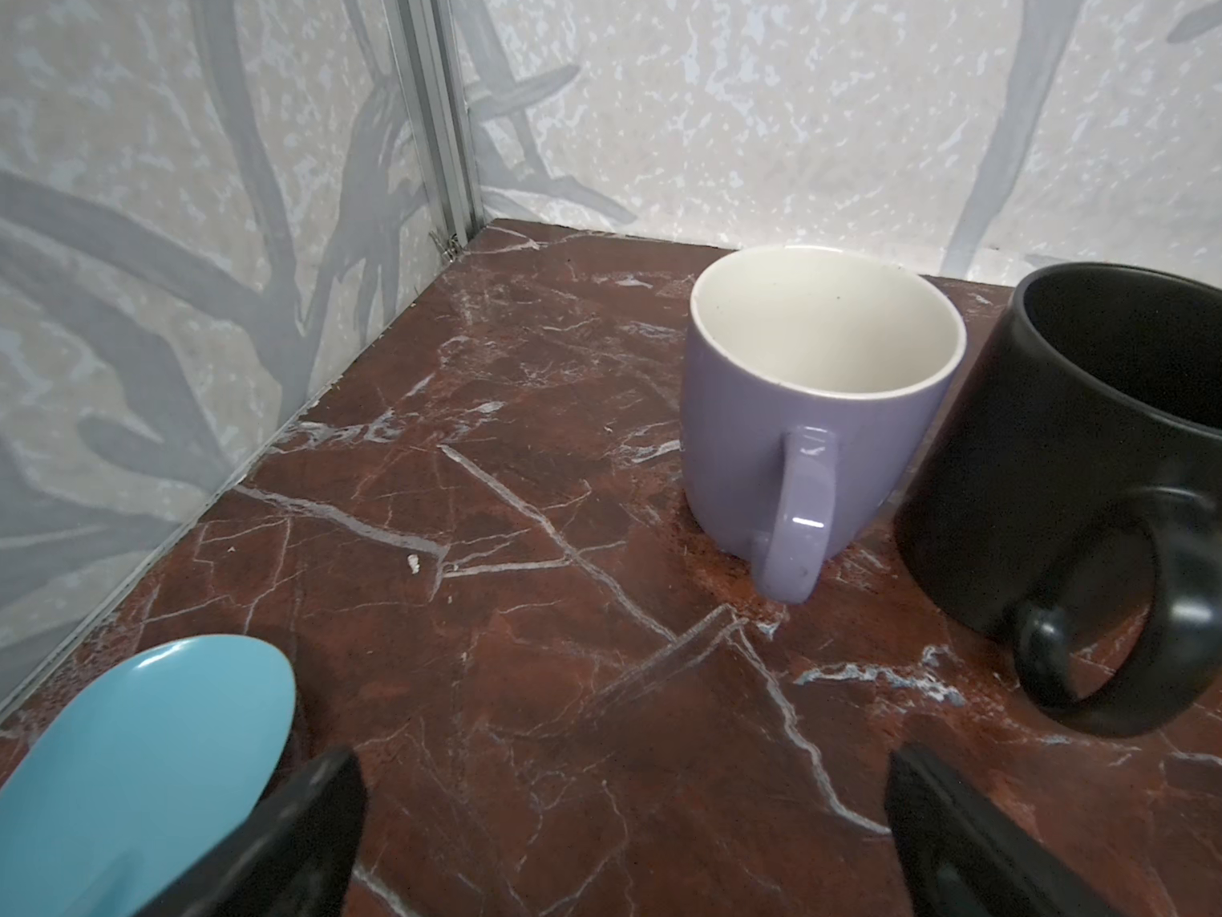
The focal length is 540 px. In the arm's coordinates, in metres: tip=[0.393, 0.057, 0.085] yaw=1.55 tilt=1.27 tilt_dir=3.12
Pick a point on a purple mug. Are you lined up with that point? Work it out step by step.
Purple mug: at (775, 438)
Spot straight below the gripper: (622, 884)
Gap right in the image ≈ 0.047 m
Gap up in the image ≈ 0.088 m
Image right, in the arm's axes = (cos(yaw), sin(yaw)) = (cos(1.55), sin(1.55)) = (0.021, 1.000)
Image up, in the arm's axes = (-sin(yaw), cos(yaw)) = (-1.000, 0.021)
Move = gap right × image right + gap up × image up = 0.047 × (0.021, 1.000) + 0.088 × (-1.000, 0.021) = (-0.087, 0.049) m
New position = tip + move = (0.393, 0.057) + (-0.087, 0.049) = (0.306, 0.106) m
Length of the move = √((-0.087)² + 0.049²) = 0.100 m
Lined up (within 0.02 m)? 0.100 ≥ 0.02, so no
